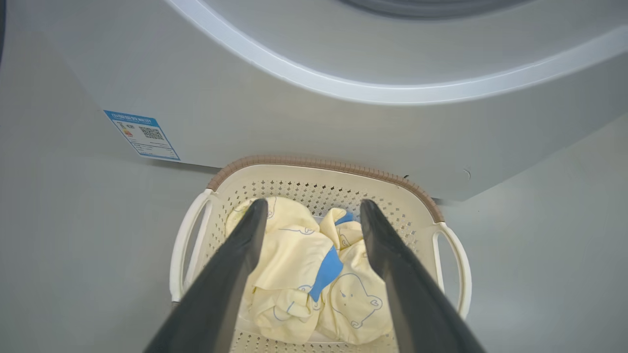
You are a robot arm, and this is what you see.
(1) I'd like the distance from the camera to the blue sticker at (x=142, y=134).
Solution: Maybe 32.6 cm.
(2) I'd like the distance from the camera to the surface at (x=77, y=107).
Solution: Maybe 43.6 cm.
(3) I'd like the distance from the camera to the surface at (x=189, y=126).
Solution: Maybe 30.3 cm.
(4) I'd like the distance from the camera to the surface at (x=522, y=88).
Solution: Maybe 22.2 cm.
(5) I'd like the distance from the camera to the surface at (x=111, y=335).
Solution: Maybe 29.5 cm.
(6) I'd like the distance from the camera to the surface at (x=309, y=75).
Solution: Maybe 23.9 cm.
